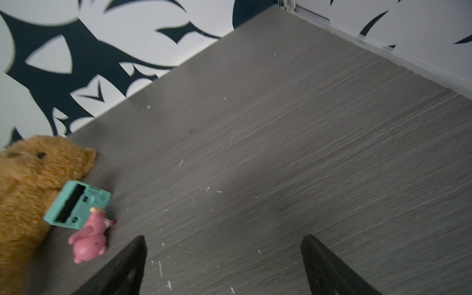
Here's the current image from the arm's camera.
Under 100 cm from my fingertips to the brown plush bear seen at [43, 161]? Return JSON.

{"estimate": true}

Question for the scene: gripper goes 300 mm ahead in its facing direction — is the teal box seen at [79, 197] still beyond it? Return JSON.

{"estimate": false}

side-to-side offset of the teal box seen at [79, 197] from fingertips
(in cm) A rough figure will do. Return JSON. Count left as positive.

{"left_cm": 22}

